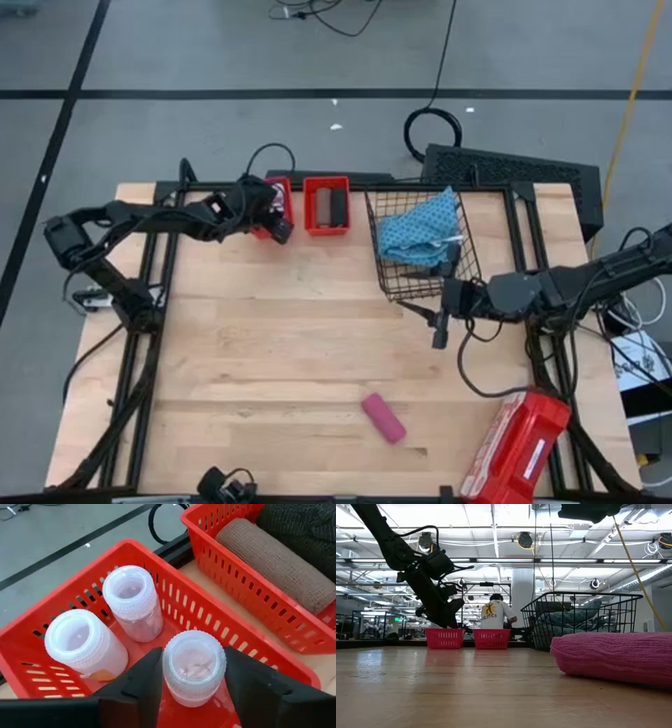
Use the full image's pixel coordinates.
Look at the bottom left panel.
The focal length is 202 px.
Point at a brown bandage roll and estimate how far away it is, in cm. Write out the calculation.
Pixel: (272, 563)
Endpoints: (226, 525), (329, 603)
Size in the image = √((329 - 226)² + (603 - 525)²) = 129 px
Physical size ≈ 10.4 cm
Depth = focal length · physical size / size in the image = 202 · 10.4 / 129 = 16.3 cm
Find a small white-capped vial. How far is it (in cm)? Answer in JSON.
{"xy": [193, 667], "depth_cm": 9.6}
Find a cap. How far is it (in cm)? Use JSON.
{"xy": [168, 675], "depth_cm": 9.6}
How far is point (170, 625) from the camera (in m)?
0.174
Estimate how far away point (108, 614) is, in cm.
17.2
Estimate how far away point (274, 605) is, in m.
0.139
